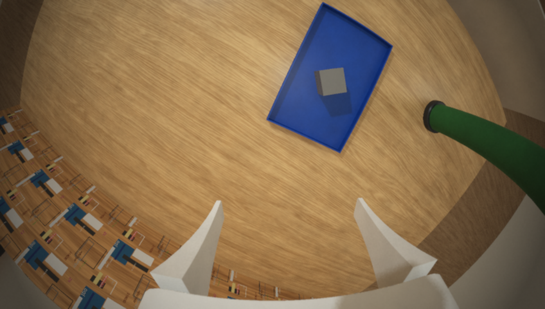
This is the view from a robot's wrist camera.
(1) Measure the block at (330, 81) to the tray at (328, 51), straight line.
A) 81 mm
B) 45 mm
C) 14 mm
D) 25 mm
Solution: A
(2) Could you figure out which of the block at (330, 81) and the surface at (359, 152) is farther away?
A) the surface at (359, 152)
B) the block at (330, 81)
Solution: A
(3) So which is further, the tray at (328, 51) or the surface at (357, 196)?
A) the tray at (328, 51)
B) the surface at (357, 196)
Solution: B
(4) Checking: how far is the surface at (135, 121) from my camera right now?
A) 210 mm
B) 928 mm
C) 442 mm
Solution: C
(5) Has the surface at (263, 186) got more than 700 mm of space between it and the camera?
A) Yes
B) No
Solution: B
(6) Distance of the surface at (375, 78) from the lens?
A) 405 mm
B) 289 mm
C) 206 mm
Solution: A
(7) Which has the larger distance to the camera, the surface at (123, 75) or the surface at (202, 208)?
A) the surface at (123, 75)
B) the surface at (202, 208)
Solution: B
